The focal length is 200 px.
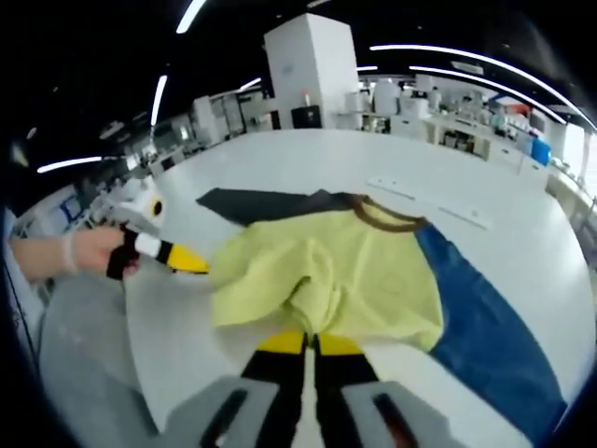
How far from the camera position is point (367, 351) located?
167 mm

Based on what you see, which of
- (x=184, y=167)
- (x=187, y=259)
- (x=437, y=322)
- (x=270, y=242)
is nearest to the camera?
(x=437, y=322)

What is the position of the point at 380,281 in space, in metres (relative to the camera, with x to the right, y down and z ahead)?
(0.088, 0.050, 0.225)

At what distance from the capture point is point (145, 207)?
0.670ft

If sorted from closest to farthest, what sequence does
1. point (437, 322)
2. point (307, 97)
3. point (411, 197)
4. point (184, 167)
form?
point (437, 322)
point (411, 197)
point (184, 167)
point (307, 97)

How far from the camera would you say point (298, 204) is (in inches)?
15.47

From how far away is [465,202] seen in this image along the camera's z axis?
33.2 cm

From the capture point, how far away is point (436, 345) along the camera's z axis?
14.8 cm

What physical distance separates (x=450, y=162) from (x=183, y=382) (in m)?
0.87

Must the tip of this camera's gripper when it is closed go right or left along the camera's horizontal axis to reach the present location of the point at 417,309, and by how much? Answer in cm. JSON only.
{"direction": "right", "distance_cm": 10.9}

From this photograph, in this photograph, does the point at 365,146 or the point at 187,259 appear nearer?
the point at 187,259

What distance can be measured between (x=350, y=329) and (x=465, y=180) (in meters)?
0.54

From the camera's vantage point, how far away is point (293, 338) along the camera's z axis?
99mm

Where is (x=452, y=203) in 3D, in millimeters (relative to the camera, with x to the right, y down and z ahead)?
(314, -81, 335)

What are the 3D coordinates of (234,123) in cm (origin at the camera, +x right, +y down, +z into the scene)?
(-229.3, -366.4, 504.9)

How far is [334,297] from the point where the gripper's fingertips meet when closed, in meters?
0.09

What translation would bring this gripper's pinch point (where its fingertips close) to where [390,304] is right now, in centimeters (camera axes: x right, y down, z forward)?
(8.0, 1.6, 6.8)

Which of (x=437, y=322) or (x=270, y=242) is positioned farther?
(x=270, y=242)

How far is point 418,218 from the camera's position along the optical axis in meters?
0.30

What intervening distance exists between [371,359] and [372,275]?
4.16 inches

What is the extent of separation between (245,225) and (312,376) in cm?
29.3

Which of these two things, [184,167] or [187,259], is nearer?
[187,259]

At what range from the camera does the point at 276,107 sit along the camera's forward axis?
2.78 m

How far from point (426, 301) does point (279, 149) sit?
83.5 cm

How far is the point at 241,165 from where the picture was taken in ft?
2.35

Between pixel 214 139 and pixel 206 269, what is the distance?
243.66 inches

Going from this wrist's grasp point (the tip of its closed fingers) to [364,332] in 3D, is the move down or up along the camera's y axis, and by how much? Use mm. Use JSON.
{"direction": "down", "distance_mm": 39}
